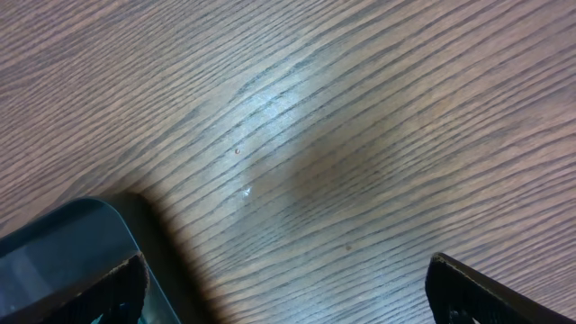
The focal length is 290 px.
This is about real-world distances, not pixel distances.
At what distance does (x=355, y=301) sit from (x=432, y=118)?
0.148 meters

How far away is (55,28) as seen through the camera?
21.2 cm

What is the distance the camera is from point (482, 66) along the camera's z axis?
19.5 centimetres

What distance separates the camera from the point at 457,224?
210mm

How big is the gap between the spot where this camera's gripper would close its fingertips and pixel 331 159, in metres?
0.125

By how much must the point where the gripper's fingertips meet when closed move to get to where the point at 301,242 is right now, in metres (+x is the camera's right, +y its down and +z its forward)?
(0.013, 0.027, 0.125)

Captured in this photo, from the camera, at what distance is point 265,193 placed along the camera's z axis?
21.7 centimetres

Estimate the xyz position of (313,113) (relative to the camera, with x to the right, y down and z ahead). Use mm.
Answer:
(20, -33, 207)

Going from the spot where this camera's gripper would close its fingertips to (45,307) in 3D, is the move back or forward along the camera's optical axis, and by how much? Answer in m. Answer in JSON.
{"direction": "back", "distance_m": 0.035}

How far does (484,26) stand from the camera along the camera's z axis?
192 mm

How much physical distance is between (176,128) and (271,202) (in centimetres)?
8.9

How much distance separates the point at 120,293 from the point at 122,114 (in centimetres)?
17.1

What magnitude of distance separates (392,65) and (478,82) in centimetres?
5.9

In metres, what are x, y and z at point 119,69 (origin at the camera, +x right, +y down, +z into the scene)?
(-0.122, -0.067, 0.212)

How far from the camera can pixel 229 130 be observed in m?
0.213

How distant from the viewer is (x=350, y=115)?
0.674 ft

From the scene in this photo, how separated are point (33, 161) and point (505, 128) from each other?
0.351 metres

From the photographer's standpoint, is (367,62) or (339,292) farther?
(339,292)

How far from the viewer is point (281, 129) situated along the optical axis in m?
0.210

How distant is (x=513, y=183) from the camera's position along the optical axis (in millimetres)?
204

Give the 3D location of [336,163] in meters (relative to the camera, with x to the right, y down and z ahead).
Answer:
(0.036, 0.002, 0.210)

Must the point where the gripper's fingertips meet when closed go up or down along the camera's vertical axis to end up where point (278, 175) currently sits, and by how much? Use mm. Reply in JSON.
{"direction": "up", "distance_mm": 24}

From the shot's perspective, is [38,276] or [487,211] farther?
[38,276]

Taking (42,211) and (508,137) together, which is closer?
(508,137)

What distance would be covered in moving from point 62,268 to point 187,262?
0.104 metres
